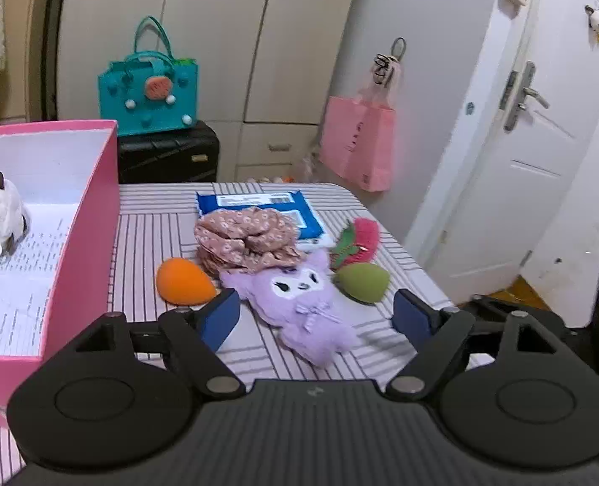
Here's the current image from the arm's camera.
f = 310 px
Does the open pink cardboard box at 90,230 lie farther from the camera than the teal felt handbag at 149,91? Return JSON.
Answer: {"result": false}
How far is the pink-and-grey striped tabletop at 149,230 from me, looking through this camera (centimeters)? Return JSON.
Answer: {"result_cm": 33.4}
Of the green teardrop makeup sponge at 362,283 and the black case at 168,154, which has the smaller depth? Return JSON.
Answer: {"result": "green teardrop makeup sponge"}
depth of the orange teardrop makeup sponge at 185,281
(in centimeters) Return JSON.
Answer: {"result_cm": 25.2}
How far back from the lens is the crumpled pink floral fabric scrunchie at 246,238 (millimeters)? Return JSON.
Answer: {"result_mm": 283}
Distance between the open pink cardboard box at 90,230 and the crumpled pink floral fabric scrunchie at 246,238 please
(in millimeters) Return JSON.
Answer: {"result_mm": 138}
